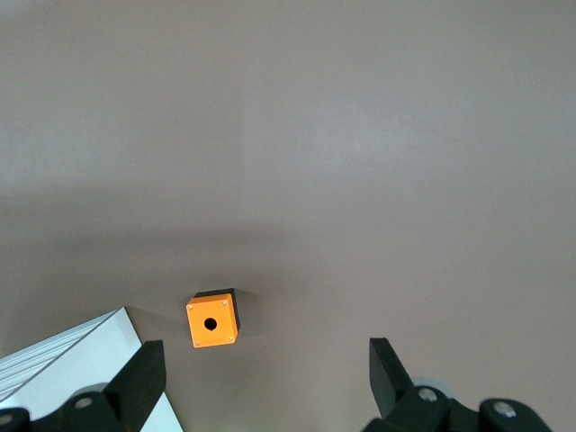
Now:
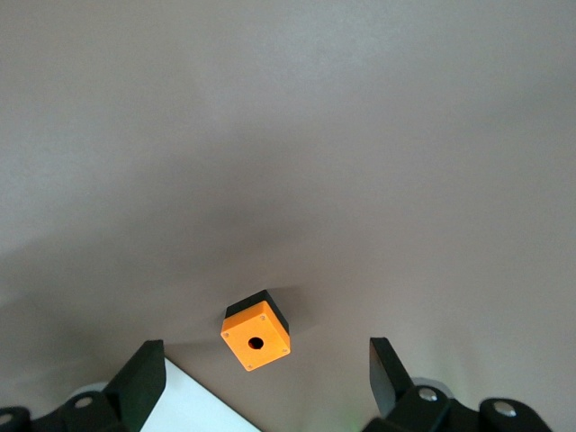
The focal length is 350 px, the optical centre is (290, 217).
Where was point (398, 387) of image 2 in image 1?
on the gripper
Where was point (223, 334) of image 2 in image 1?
[188, 307]
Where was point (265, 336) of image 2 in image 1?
[220, 320]
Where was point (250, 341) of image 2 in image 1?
[207, 320]
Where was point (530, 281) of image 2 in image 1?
[443, 356]
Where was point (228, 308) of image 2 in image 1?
[197, 293]
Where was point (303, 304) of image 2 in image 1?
[258, 312]
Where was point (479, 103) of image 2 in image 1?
[432, 201]
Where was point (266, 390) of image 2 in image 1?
[199, 381]
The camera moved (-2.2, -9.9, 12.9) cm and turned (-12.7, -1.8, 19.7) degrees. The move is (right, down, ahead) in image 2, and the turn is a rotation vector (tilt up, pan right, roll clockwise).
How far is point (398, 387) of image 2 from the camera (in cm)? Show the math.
In image 1: it moves with the camera, so can't triangulate
Depth: about 11.4 cm
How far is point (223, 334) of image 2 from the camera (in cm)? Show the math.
In image 1: (188, 307)
Lens distortion: small
Without the rotation = (188, 307) rotated by (12.7, 1.8, -19.7) degrees = (225, 254)
Shift in y = 254 - 334 = -80 px
Pixels from centre = 254 - 217 = 37 px
Depth = (focal length * move down - pixels from centre * move ahead) / shift = (350 * (-9.9) - 37 * 12.9) / (-80) = (-3465 - 477.3) / (-80) = -3942.3 / (-80) = 49.3 cm
